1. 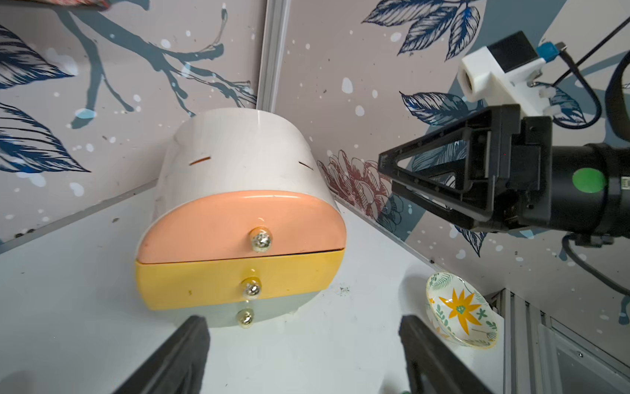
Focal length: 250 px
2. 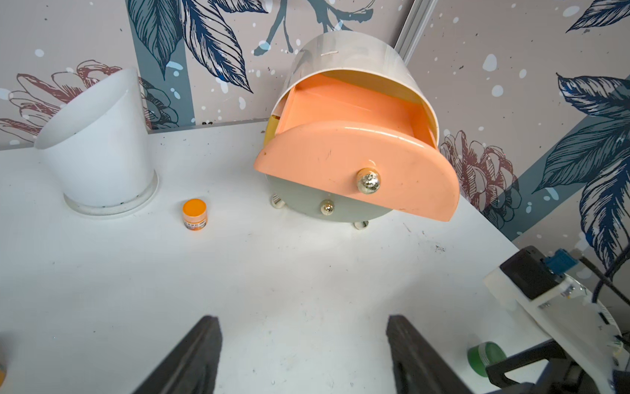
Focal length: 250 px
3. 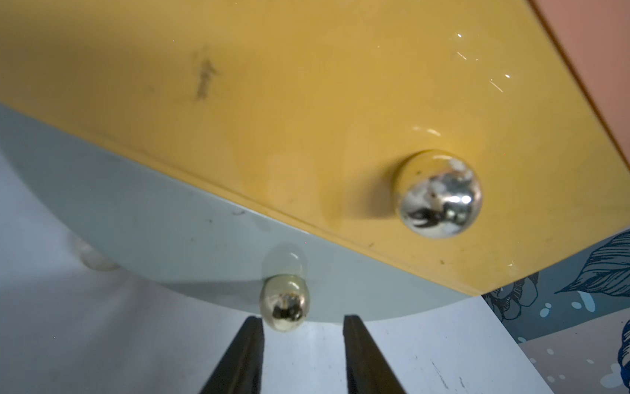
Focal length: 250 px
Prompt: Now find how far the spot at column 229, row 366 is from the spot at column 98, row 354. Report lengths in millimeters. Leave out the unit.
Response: 85

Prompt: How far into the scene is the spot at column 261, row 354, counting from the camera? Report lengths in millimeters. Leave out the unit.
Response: 97

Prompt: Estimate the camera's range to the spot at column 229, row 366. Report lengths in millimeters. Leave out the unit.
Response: 71

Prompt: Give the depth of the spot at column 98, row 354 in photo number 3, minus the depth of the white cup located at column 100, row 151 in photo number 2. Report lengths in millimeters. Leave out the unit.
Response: -163

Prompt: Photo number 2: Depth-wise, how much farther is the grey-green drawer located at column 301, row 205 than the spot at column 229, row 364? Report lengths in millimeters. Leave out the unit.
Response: 126

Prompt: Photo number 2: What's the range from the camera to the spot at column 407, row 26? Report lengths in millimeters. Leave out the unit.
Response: 681

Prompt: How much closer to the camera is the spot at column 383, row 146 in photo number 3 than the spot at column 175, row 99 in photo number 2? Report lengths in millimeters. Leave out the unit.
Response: 444

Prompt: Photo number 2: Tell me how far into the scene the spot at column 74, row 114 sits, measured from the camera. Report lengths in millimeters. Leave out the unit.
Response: 315

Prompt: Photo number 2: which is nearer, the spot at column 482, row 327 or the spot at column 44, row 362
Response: spot at column 44, row 362

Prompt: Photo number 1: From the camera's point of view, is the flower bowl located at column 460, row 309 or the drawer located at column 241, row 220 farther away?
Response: flower bowl

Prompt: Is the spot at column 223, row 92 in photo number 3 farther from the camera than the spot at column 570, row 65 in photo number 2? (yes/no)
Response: no

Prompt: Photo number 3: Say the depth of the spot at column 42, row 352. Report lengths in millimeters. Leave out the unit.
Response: 100

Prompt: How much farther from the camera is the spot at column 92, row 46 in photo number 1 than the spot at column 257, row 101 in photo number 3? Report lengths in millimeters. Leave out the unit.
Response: 320

